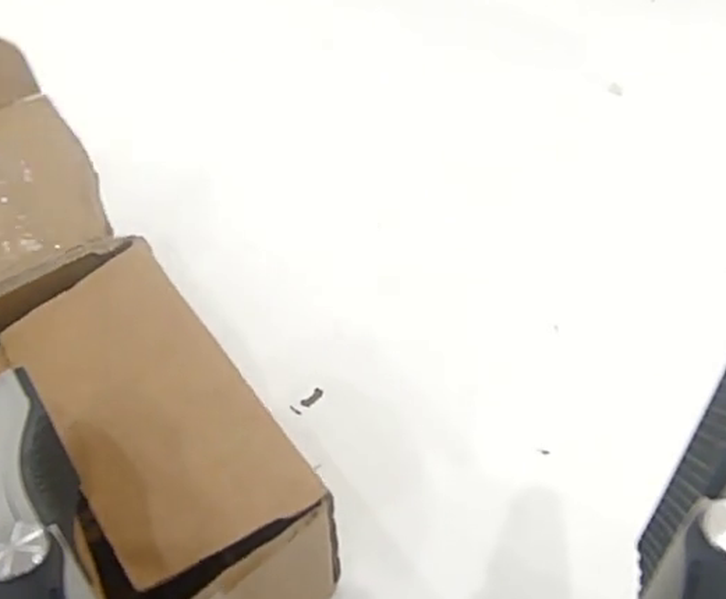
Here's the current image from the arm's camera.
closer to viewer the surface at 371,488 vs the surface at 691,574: surface at 691,574
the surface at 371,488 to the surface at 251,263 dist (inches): 3.8
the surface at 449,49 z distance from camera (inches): 13.0
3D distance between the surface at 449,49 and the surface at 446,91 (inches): 1.2
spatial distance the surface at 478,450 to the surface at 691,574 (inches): 5.4
